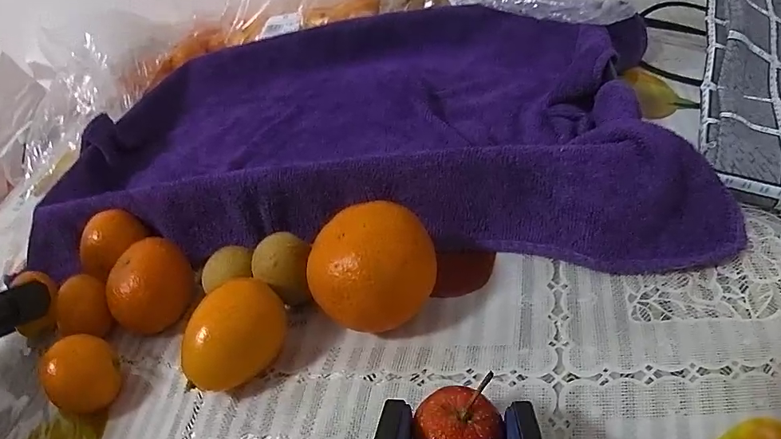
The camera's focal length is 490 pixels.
[request] For my lab report, what is the width of the large orange at [371, 267]?
[reply] roughly 4.3 cm
[request] Along the viewing direction, how far away is the towel at [385, 131]?
[reply] roughly 24.8 cm
[request] What depth would a depth sensor at the camera report for the small red apple at [457, 432]?
[reply] roughly 11.0 cm
[request] Give me the depth of the large orange at [371, 267].
[reply] roughly 14.5 cm
